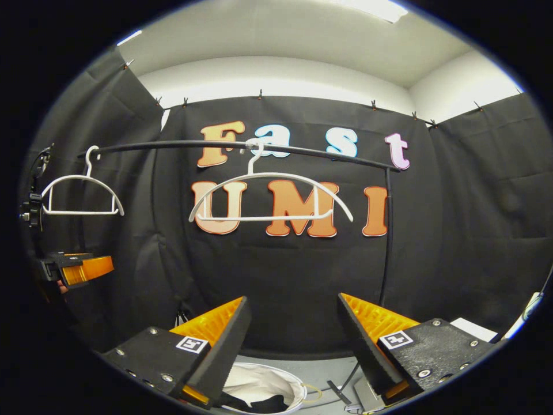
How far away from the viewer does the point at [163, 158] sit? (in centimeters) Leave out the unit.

97.6

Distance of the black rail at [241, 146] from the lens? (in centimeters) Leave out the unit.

40.0

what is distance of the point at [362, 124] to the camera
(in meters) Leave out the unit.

1.007

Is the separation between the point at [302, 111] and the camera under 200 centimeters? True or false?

True.

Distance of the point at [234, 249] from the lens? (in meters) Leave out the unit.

0.954

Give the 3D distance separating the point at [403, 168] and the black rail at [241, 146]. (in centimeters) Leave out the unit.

105.9

